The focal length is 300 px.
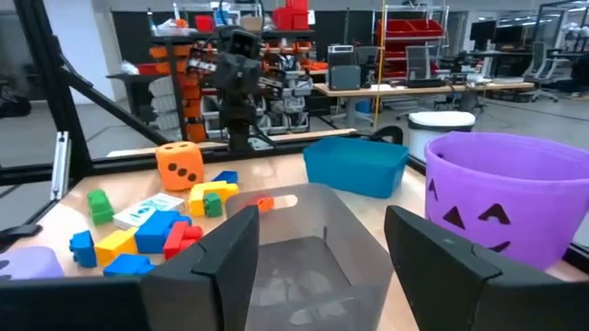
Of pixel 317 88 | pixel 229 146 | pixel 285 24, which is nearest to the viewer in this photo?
pixel 229 146

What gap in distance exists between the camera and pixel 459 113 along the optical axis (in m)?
2.14

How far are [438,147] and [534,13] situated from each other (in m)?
5.89

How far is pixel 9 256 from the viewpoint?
0.28 metres

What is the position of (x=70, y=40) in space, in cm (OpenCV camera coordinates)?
(-299.7, -166.8, 388.9)

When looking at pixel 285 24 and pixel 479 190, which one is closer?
pixel 479 190

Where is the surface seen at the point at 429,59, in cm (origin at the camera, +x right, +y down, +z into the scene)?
(173.6, -140.0, 384.6)

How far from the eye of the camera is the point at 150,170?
688 mm

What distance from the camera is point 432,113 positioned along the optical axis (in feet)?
7.20

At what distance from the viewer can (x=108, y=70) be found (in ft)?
13.50

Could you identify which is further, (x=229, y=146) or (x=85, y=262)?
(x=229, y=146)

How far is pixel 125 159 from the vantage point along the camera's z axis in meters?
0.71

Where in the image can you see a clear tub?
[304,248]

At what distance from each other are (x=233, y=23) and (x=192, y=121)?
91.0 cm

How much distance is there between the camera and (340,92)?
7.517 feet

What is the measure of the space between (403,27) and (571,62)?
8.522 ft

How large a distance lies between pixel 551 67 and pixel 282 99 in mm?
4795

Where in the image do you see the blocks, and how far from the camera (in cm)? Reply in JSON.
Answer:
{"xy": [147, 233], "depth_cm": 39.4}

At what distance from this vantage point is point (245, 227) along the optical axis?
0.277 ft
